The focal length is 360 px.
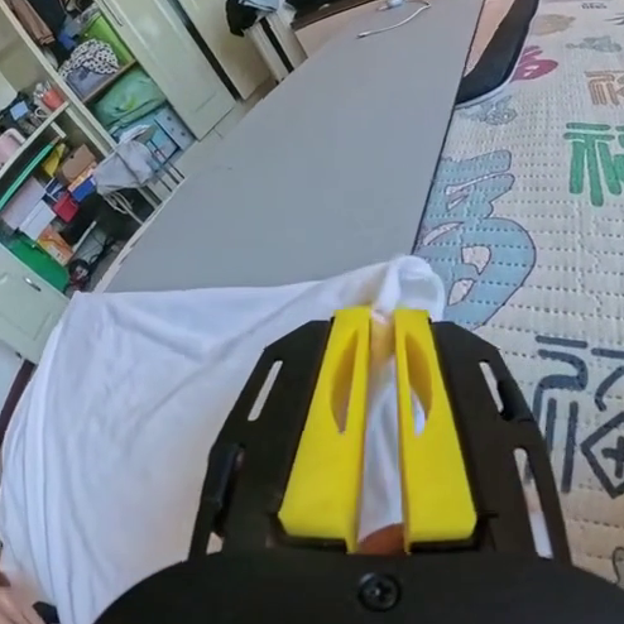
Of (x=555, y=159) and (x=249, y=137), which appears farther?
(x=249, y=137)

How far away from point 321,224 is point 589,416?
272 millimetres

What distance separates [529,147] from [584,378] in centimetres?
22.2

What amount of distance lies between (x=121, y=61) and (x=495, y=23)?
8.079ft

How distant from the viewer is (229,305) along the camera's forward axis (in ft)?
0.950

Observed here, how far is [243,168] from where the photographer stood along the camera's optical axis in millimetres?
526

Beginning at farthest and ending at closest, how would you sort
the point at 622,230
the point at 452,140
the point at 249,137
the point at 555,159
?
the point at 249,137, the point at 452,140, the point at 555,159, the point at 622,230

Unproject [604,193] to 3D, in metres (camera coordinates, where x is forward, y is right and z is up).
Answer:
(0.196, 0.211, 0.090)

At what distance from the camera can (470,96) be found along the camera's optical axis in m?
0.349

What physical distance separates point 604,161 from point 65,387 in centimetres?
61.0

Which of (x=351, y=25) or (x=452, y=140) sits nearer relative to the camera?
(x=452, y=140)

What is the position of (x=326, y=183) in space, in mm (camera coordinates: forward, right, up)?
(376, 13, 139)

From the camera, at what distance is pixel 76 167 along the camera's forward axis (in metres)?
1.964

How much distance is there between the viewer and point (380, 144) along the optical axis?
0.371 metres

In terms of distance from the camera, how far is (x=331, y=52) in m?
0.816

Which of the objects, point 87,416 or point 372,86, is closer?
point 87,416

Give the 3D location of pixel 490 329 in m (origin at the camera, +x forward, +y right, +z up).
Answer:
(0.195, 0.106, -0.010)

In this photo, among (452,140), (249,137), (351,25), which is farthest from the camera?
(351,25)

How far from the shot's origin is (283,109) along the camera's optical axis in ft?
2.103

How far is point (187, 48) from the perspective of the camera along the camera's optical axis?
85.05 inches

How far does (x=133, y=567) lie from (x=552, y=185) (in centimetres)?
43.0

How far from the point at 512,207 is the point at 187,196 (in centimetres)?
51.9

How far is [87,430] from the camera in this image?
1.041ft
